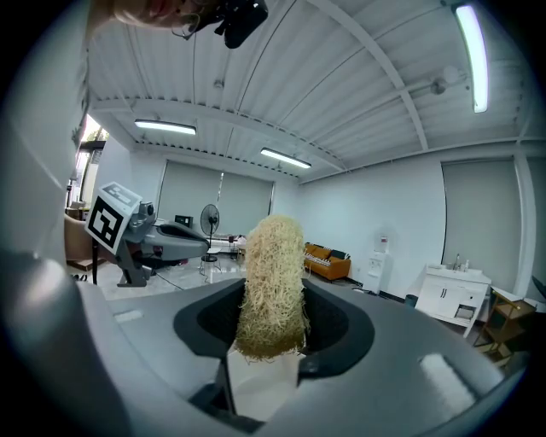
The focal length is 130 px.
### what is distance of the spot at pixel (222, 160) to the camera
The spot at pixel (222, 160) sits about 336.1 centimetres away.

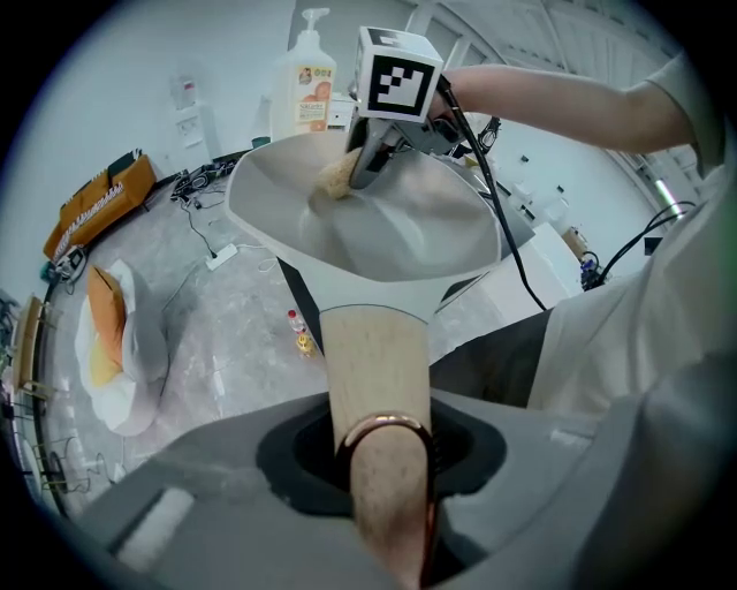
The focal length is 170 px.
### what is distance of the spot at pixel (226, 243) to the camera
The spot at pixel (226, 243) sits about 99.4 centimetres away.

